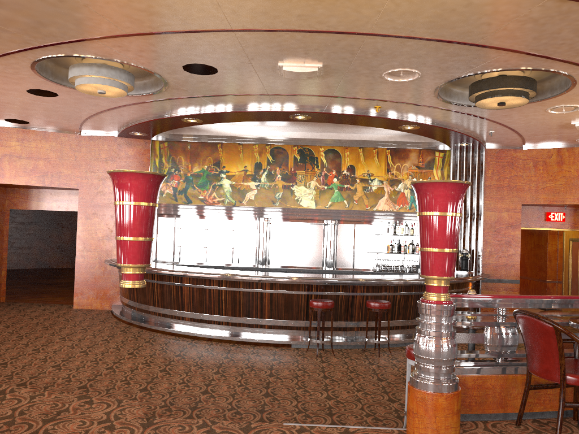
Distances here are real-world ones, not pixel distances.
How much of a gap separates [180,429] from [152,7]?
136 inches

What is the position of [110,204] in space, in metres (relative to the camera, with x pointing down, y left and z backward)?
(-0.39, 3.66, -10.26)

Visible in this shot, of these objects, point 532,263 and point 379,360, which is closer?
point 379,360

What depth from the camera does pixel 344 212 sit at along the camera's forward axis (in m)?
10.4

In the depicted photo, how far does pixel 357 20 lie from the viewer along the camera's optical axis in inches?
177

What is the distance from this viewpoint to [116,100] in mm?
7611

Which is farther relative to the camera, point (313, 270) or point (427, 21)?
point (313, 270)

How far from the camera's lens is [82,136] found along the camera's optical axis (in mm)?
10307

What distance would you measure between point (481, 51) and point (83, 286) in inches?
337

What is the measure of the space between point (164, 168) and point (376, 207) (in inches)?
178

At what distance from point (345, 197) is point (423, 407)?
297 inches

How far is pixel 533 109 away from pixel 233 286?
511 centimetres

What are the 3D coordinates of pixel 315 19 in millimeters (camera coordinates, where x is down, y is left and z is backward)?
(-1847, -232, -4527)

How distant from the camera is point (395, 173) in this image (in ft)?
34.3

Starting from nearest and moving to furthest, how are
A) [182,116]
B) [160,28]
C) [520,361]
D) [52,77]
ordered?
[520,361]
[160,28]
[52,77]
[182,116]

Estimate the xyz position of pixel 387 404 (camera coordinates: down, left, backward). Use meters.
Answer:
(1.80, -0.98, -4.99)

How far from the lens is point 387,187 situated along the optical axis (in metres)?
10.4

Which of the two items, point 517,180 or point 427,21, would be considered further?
point 517,180

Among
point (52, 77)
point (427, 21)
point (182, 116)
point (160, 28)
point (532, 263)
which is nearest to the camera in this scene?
point (427, 21)

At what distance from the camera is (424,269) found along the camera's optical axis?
320cm

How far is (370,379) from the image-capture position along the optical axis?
586cm

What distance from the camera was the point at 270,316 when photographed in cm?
755

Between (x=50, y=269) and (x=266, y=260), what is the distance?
13287 millimetres
